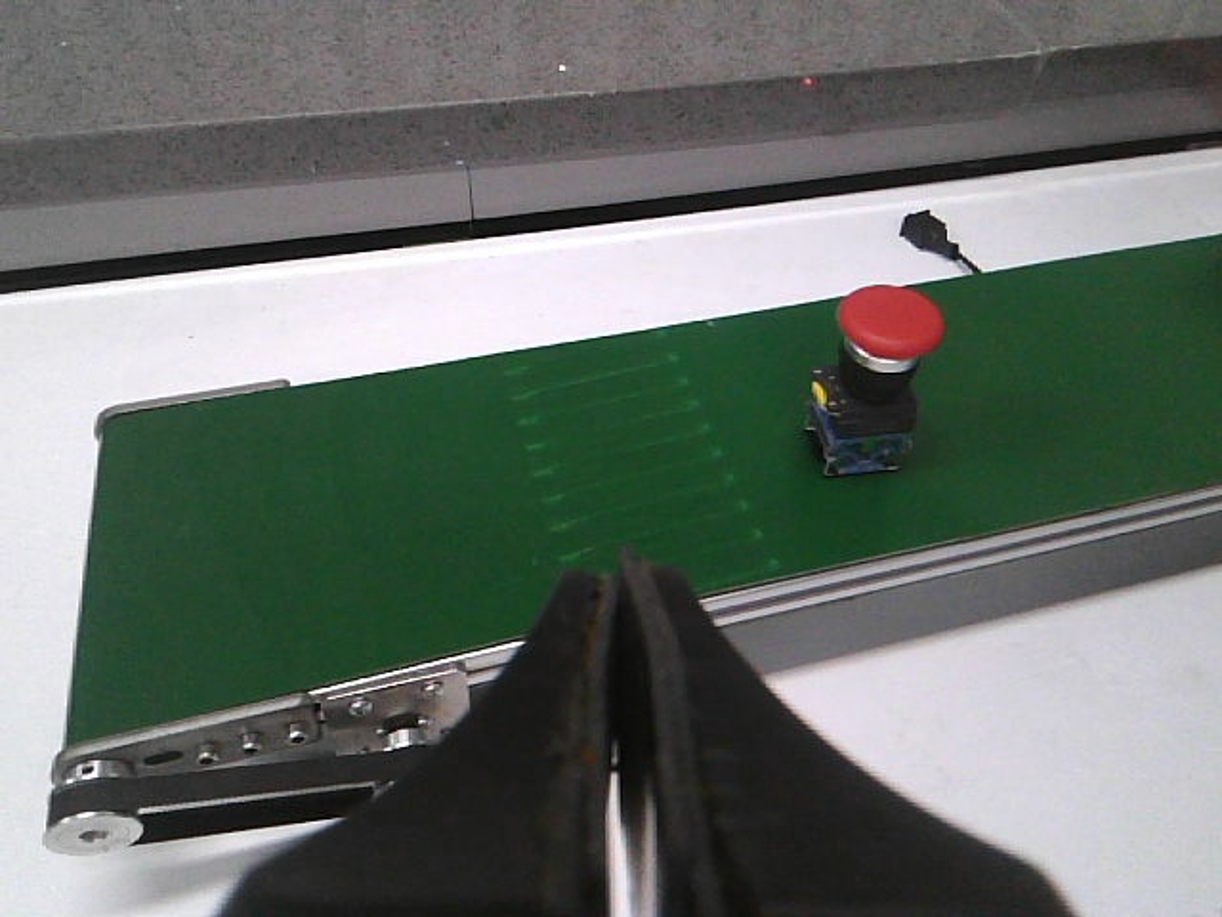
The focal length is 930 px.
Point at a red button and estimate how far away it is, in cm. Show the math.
Location: (892, 323)
Endpoints: (839, 321), (944, 321)
Apparent size = 944 - 839 = 105 px
Physical size: about 3.7 cm
Depth = focal length * physical size / apparent size = 930 * 3.7 / 105 = 32.8 cm
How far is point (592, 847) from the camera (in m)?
0.068
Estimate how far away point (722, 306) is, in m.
0.565
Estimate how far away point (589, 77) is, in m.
0.557
